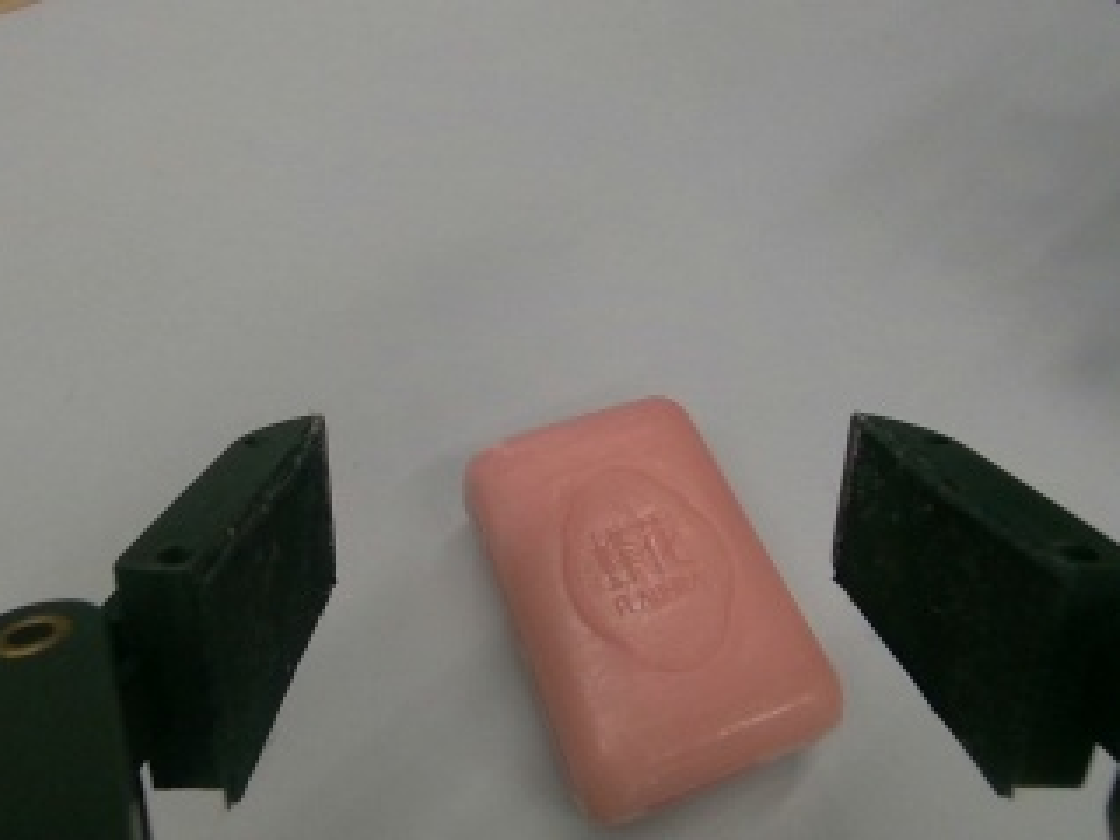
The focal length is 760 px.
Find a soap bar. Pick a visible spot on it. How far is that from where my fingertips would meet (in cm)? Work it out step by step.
Where the fingertips would meet: at (572, 470), depth ≈ 11.4 cm
Soap bar: at (684, 677), depth ≈ 13.7 cm
Ahead = object depth − fingertip depth = 13.7 − 11.4 = 2.3 cm
Right of the fingertips ≈ 2.2 cm
Down from the fingertips ≈ 3.9 cm
Distance = √(ahead² + right² + down²) = √(2.3² + 2.2² + 3.9²) = 5.0 cm
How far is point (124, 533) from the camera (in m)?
0.18
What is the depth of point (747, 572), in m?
0.15
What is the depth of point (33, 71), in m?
0.28
